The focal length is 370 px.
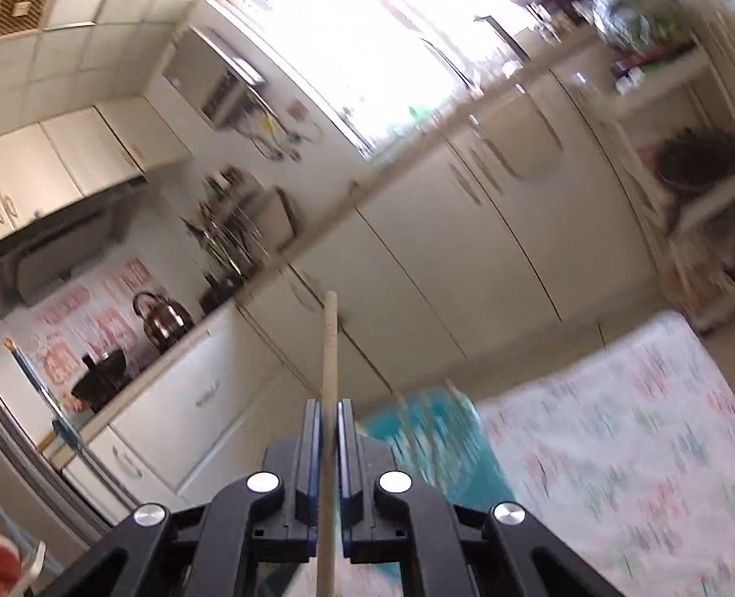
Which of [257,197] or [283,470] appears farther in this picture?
[257,197]

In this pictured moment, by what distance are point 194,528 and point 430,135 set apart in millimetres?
989

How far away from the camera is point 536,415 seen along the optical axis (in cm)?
31.8

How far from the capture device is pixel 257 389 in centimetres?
134.9

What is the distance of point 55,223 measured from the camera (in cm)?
97.1

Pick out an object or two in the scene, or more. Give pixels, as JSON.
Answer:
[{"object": "thin wooden stick", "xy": [328, 377]}, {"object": "patterned cloth", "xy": [655, 460]}, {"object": "teal holder", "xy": [425, 436]}]

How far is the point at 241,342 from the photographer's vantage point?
139.8cm

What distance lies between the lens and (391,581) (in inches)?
9.72

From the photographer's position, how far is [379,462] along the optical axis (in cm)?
9.0

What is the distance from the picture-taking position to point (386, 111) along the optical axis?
4.375 feet

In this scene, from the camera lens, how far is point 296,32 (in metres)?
1.255

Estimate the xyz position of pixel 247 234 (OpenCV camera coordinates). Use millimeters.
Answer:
(-580, -321, 1685)

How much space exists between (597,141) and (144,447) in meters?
1.491

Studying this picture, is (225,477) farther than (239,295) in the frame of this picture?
No

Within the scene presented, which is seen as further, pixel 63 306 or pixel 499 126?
pixel 63 306

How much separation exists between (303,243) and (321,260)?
85mm

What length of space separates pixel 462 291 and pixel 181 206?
1.527 metres

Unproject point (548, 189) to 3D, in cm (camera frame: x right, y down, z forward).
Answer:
(46.1, -28.0, 81.2)
